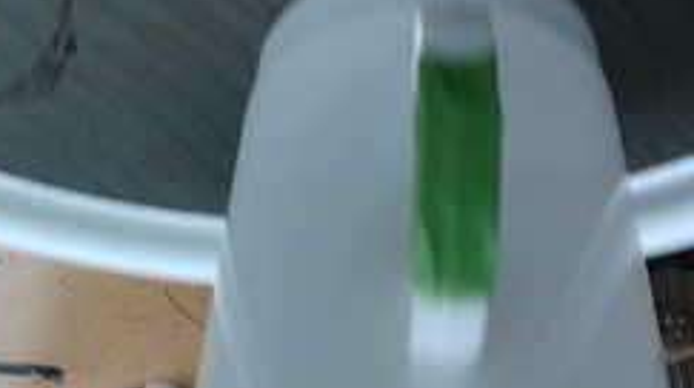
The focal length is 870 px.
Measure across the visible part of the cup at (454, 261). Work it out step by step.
Actual size ≈ 6.2 cm
Opposite edges: (221, 261), (641, 261)
Apparent size = 641 − 221 = 420 px
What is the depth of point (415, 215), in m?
0.088
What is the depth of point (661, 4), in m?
0.148
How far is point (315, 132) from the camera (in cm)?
13.3
